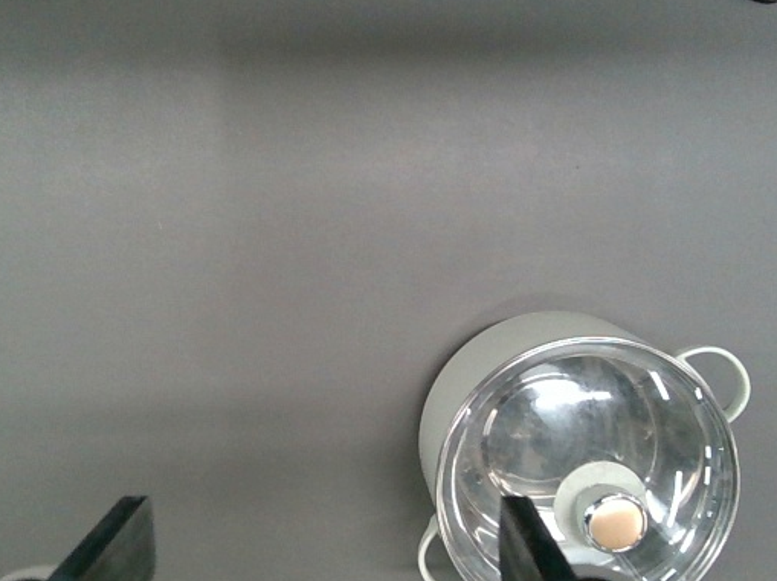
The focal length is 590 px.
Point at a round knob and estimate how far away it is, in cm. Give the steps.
Location: (615, 520)
Edges: (583, 523), (646, 523)
Apparent span = 646 − 583 = 63 px
Physical span ≈ 4.5 cm
Distance from the camera = focal length × physical span / apparent span = 590 × 4.5 / 63 = 42.1 cm
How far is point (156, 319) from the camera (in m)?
0.581
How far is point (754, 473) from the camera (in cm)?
59.6
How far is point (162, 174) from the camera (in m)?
0.563
